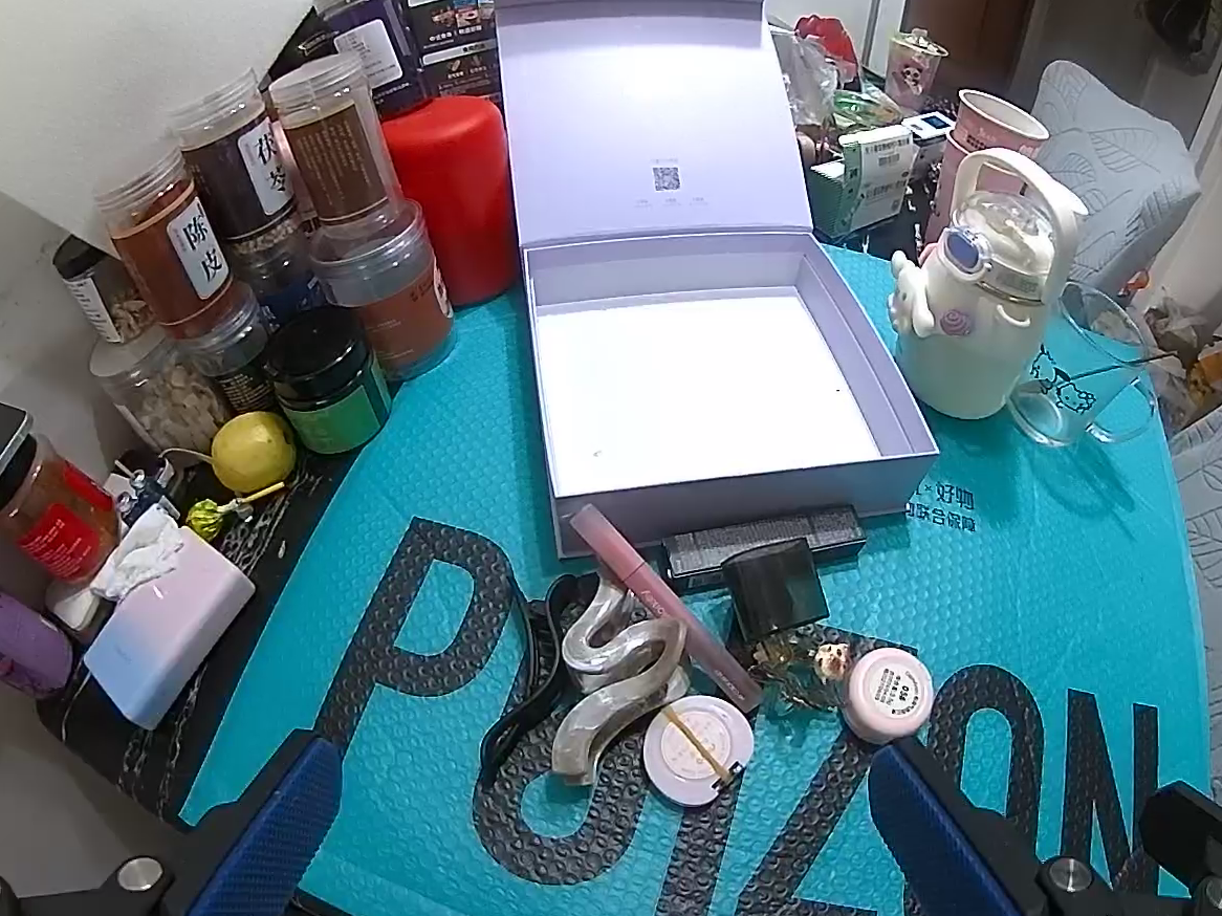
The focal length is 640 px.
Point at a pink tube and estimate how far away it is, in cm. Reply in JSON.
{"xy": [598, 533], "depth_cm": 31.4}
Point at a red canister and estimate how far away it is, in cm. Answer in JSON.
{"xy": [446, 150], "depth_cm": 36.1}
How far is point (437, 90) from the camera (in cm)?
40.5
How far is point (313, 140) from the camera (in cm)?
29.5
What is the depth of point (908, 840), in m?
0.091
